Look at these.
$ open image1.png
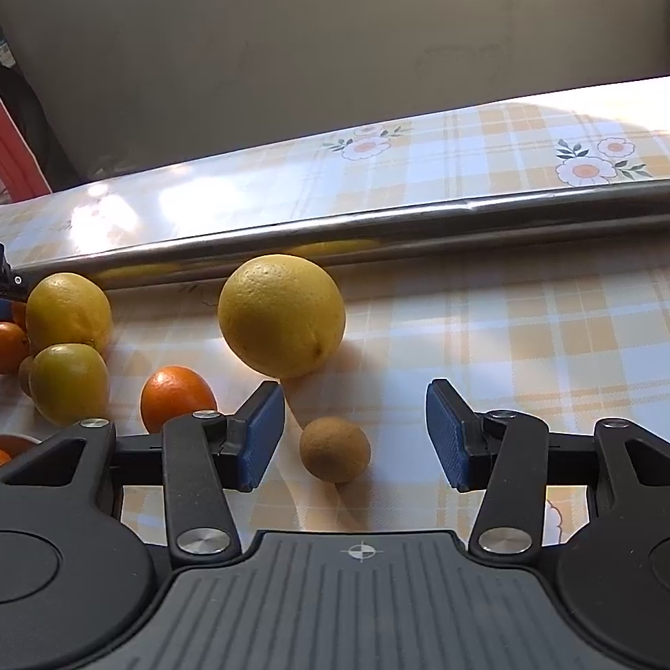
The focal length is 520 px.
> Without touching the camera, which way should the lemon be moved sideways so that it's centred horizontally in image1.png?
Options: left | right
right
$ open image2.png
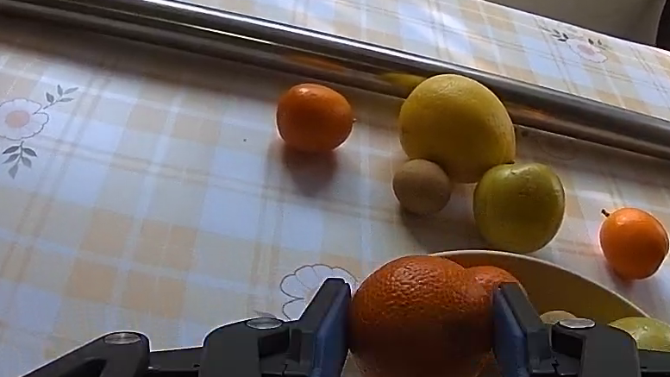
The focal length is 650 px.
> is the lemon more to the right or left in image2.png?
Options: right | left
right
